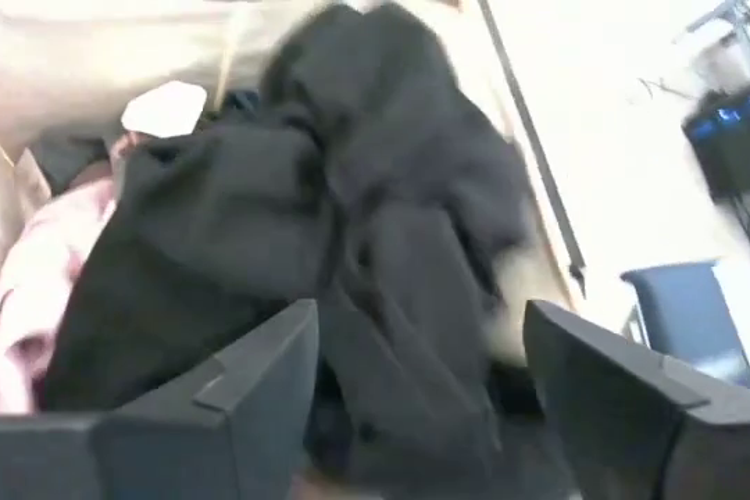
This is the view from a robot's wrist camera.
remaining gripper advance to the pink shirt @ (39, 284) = 9.7 centimeters
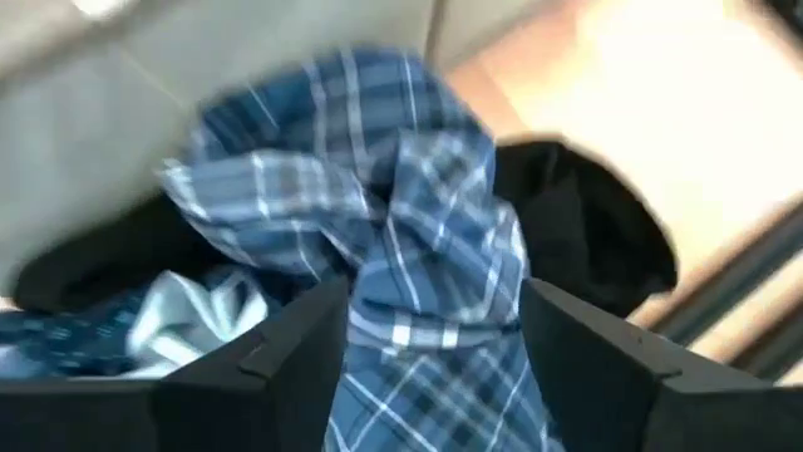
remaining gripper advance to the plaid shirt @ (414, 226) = 5.1 centimeters
